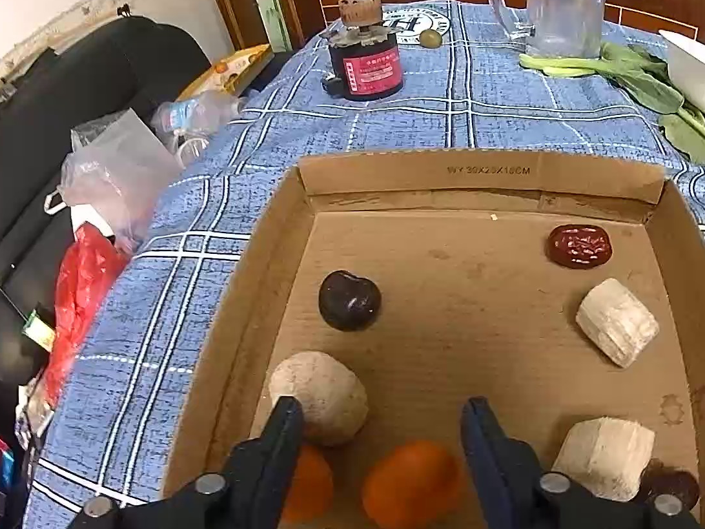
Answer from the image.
**Hey, how would you shift the dark plum at 350,300 so it ends up where the round beige chunk at 321,397 is? Use the camera's left/right, up/down and forward/back.**
0.3 inches to the left / 1.3 inches down / 1.3 inches back.

**Would the gripper, opening to 0.5 inches, be wide enough for the dark plum?**
Nope.

**If the dark plum were pushed to the cloth at 385,126, would it move closer to the viewer or farther from the viewer?**
Farther.

**To get to the dark plum, what vertical direction in the photo does the cloth at 385,126 need to move in?**
Down.

**What is the camera-frame offset (left/right, up/down, forward/back) of the dark plum at 350,300 relative to the orange at 411,487?**
0.9 inches to the left / 2.3 inches up / 2.1 inches forward.

**camera frame: the location of the cloth at 385,126 relative to the dark jar at 366,61, as left/right, up/down, forward/back distances?**
0.6 inches to the right / 2.5 inches down / 0.2 inches back.

